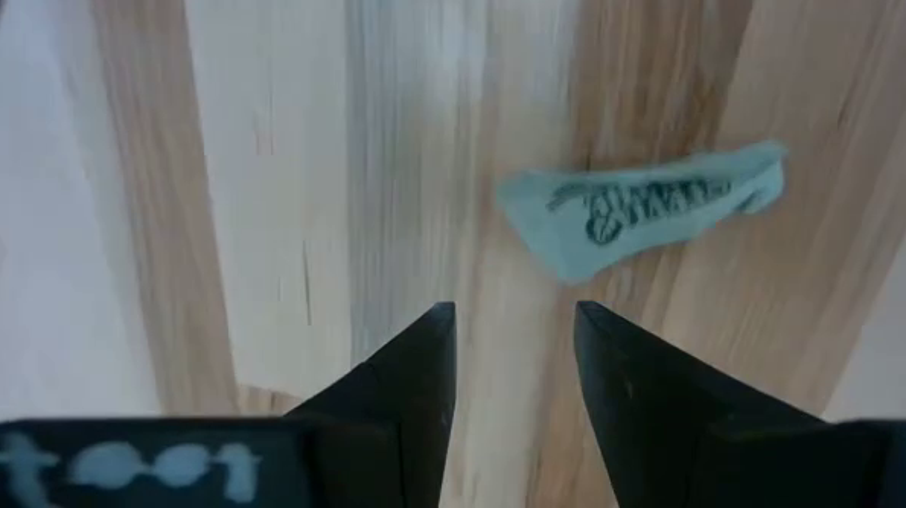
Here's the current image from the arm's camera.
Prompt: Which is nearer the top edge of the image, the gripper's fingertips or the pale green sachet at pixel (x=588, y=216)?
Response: The pale green sachet at pixel (x=588, y=216)

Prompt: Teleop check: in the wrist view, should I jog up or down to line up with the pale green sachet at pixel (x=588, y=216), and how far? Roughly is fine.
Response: Up: 0.02 metres

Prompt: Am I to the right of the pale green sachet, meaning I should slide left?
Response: Nope

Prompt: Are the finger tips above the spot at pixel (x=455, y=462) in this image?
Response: Yep

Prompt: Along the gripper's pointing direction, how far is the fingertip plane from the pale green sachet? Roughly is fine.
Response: 0.01 metres

